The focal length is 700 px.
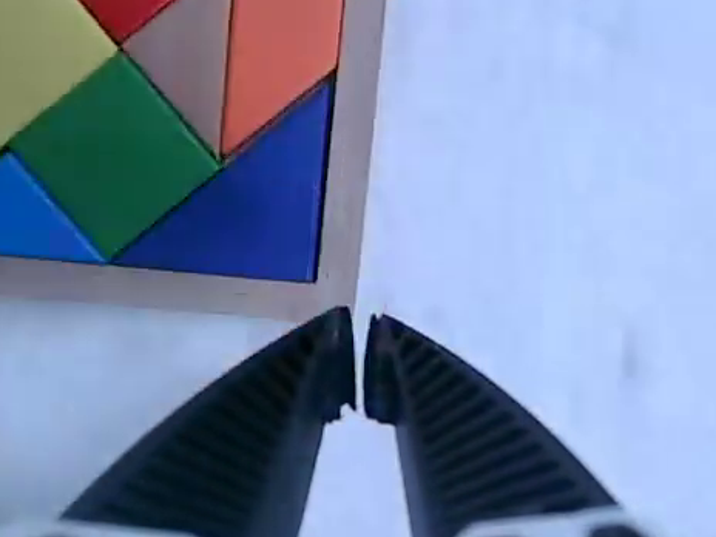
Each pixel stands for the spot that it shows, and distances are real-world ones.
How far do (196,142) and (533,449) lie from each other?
0.114m

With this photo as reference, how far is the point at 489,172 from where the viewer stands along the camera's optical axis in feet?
0.607

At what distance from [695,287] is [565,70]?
0.071 m

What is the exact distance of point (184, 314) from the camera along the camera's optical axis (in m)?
0.186

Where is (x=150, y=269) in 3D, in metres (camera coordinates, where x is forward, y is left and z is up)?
(0.181, 0.053, 0.000)

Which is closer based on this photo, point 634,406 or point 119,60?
point 119,60

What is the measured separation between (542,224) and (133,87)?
11.1cm

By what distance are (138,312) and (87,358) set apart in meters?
0.018

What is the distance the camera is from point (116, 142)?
0.170 metres

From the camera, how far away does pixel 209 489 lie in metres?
0.091

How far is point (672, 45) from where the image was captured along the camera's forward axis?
0.183 m

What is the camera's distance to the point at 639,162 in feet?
0.616

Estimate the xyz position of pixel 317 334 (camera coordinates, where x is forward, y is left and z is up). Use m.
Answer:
(0.123, 0.007, -0.011)

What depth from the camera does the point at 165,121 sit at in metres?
0.170

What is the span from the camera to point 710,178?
0.190 meters

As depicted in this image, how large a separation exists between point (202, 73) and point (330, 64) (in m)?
0.032

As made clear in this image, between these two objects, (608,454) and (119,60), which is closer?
(119,60)

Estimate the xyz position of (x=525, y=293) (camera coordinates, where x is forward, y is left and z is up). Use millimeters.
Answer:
(192, -46, -7)

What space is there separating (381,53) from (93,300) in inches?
3.82

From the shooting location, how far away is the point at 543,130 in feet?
0.604
